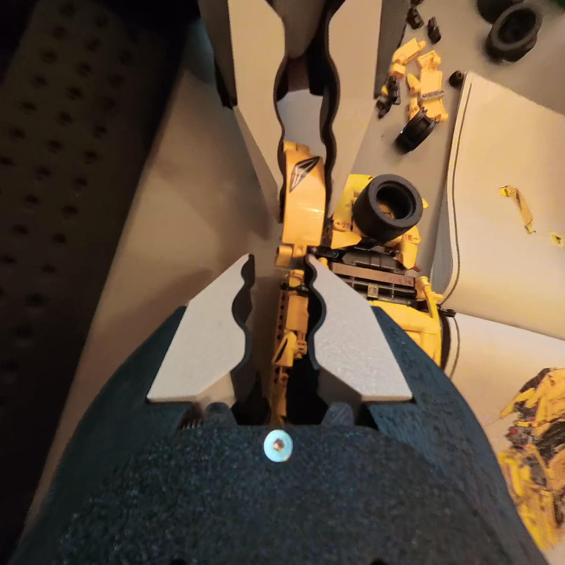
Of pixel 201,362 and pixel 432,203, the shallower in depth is pixel 201,362.
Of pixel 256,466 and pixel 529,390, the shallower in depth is pixel 256,466.
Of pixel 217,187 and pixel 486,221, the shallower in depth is pixel 217,187.
